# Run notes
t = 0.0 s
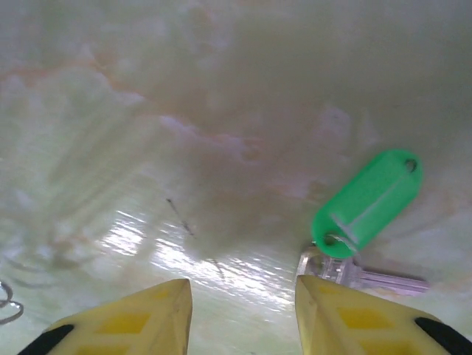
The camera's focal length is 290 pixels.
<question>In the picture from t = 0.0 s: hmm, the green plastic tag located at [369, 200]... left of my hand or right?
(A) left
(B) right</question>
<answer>(B)</answer>
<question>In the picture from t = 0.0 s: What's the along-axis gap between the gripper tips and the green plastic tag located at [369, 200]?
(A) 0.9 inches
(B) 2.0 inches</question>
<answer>(A)</answer>
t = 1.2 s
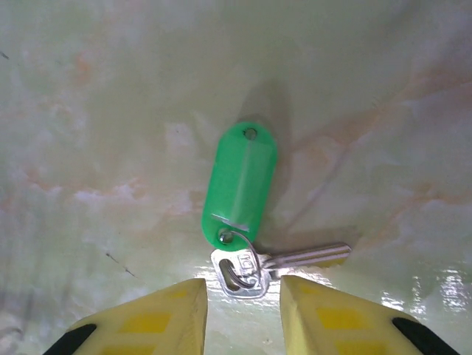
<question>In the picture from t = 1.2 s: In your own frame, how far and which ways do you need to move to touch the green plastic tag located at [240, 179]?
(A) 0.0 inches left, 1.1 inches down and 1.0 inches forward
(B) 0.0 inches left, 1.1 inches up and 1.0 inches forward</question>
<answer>(B)</answer>
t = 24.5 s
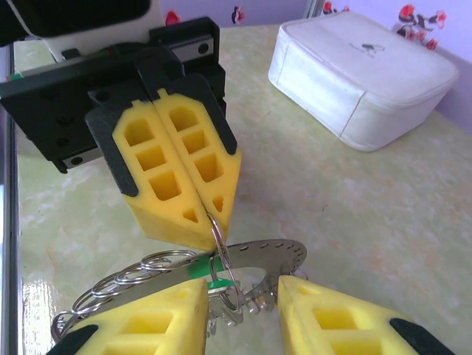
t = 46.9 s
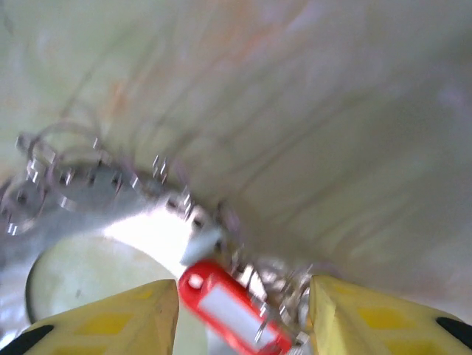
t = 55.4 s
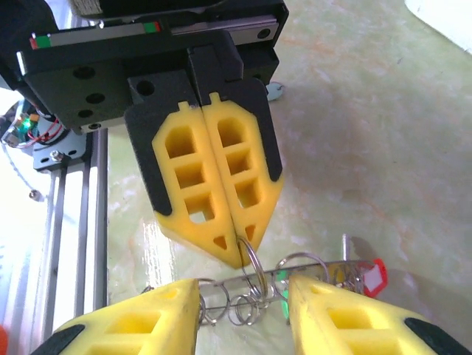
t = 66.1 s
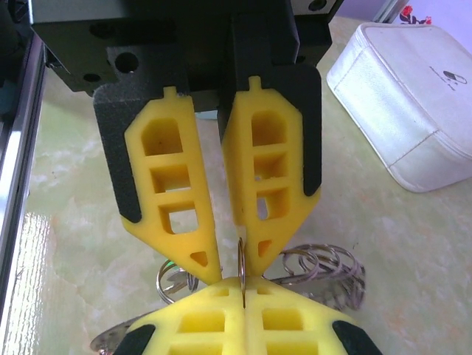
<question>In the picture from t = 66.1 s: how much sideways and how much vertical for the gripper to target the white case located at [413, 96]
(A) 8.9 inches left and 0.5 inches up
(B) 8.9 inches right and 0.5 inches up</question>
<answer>(B)</answer>
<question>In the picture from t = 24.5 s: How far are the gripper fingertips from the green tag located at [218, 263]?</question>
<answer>0.9 inches</answer>
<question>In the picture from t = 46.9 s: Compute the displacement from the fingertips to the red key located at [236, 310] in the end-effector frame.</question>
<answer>0.1 inches left, 0.7 inches down and 0.3 inches forward</answer>
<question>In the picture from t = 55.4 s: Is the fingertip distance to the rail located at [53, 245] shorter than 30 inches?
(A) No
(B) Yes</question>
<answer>(B)</answer>
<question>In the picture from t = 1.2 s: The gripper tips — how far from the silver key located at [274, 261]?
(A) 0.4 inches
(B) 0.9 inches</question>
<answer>(B)</answer>
